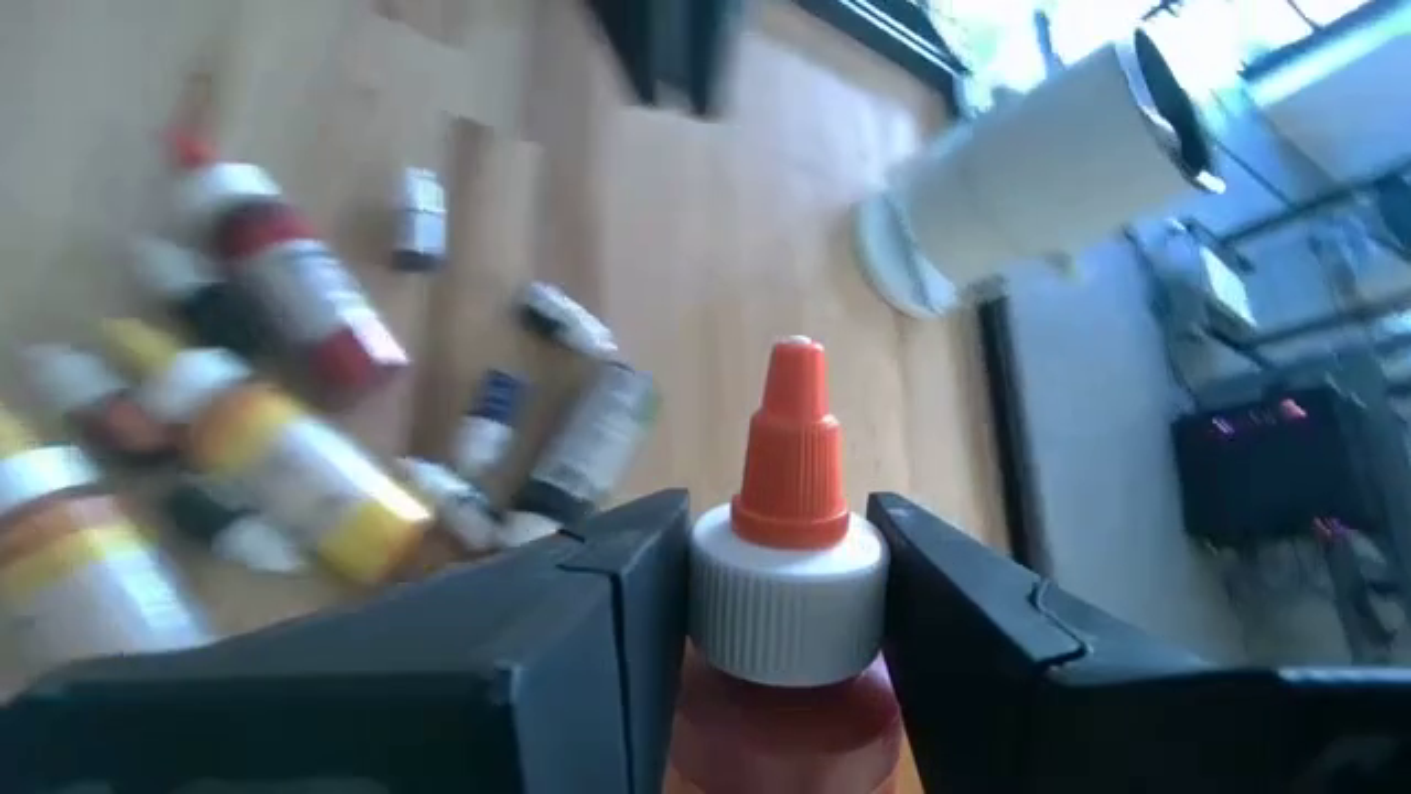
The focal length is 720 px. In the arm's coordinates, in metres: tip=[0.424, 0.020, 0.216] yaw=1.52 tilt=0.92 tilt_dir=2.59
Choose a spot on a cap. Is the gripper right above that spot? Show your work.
Cap: at (76, 378)
Spot straight below the gripper: (446, 639)
Offset right in the picture ≈ -0.136 m
Offset up in the picture ≈ 0.075 m
Picture right, in the arm's axes = (cos(yaw), sin(yaw)) = (cos(1.52), sin(1.52)) = (0.051, 0.999)
Picture up, in the arm's axes = (-sin(yaw), cos(yaw)) = (-0.999, 0.051)
Move = offset right × picture right + offset up × picture up = -0.136 × (0.051, 0.999) + 0.075 × (-0.999, 0.051) = (-0.082, -0.132) m
Target = tip + move = (0.424, 0.020) + (-0.082, -0.132) = (0.342, -0.112) m
Distance to move = √((-0.082)² + (-0.132)²) = 0.155 m
Lined up (within 0.02 m)? 0.155 ≥ 0.02, so no
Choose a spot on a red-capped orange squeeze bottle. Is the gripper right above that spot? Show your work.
Red-capped orange squeeze bottle: at (785, 709)
Spot straight below the gripper: (446, 639)
Offset right in the picture ≈ -0.009 m, after correcting for the viewing angle (in raw pixels, the point is right of the landing spot)
Offset up in the picture ≈ -0.026 m
Picture right, in the arm's axes = (cos(yaw), sin(yaw)) = (cos(1.52), sin(1.52)) = (0.051, 0.999)
Picture up, in the arm's axes = (-sin(yaw), cos(yaw)) = (-0.999, 0.051)
Move = offset right × picture right + offset up × picture up = -0.009 × (0.051, 0.999) + (-0.026) × (-0.999, 0.051) = (0.026, -0.010) m
Target = tip + move = (0.424, 0.020) + (0.026, -0.010) = (0.450, 0.010) m
Distance to move = √(0.026² + (-0.010)²) = 0.028 m
Lined up (within 0.02 m)? 0.028 ≥ 0.02, so no
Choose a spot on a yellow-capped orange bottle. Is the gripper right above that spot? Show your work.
Yellow-capped orange bottle: at (256, 442)
Spot straight below the gripper: (446, 639)
Offset right in the picture ≈ -0.079 m
Offset up in the picture ≈ 0.056 m
Picture right, in the arm's axes = (cos(yaw), sin(yaw)) = (cos(1.52), sin(1.52)) = (0.051, 0.999)
Picture up, in the arm's axes = (-sin(yaw), cos(yaw)) = (-0.999, 0.051)
Move = offset right × picture right + offset up × picture up = -0.079 × (0.051, 0.999) + 0.056 × (-0.999, 0.051) = (-0.060, -0.076) m
Target = tip + move = (0.424, 0.020) + (-0.060, -0.076) = (0.364, -0.056) m
Distance to move = √((-0.060)² + (-0.076)²) = 0.097 m
Lined up (within 0.02 m)? 0.097 ≥ 0.02, so no
